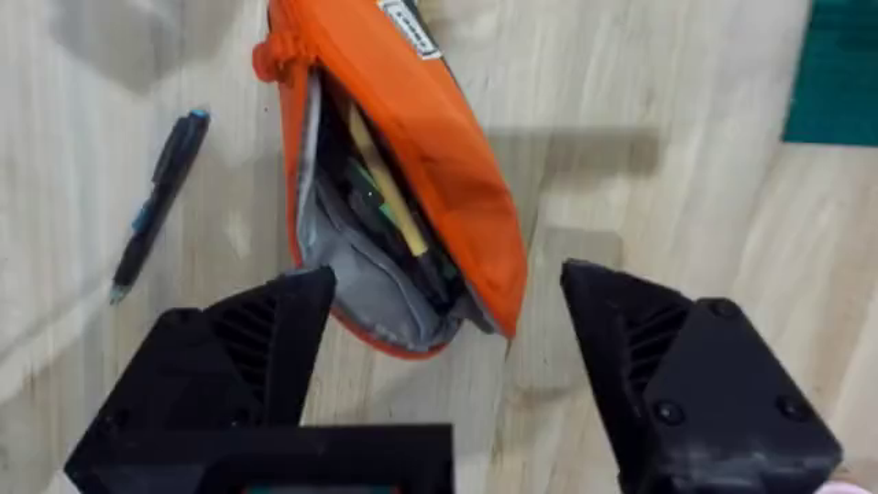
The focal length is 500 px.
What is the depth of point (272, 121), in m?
0.32
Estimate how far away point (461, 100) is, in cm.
25.4
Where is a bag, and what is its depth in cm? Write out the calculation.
Location: (439, 179)
Opposite edges: (286, 194), (487, 145)
Apparent size = sqrt((487 - 286)^2 + (194 - 145)^2) = 207 px
Actual size: about 9.9 cm
Depth = focal length * actual size / apparent size = 500 * 9.9 / 207 = 23.9 cm
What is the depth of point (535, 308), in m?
0.34
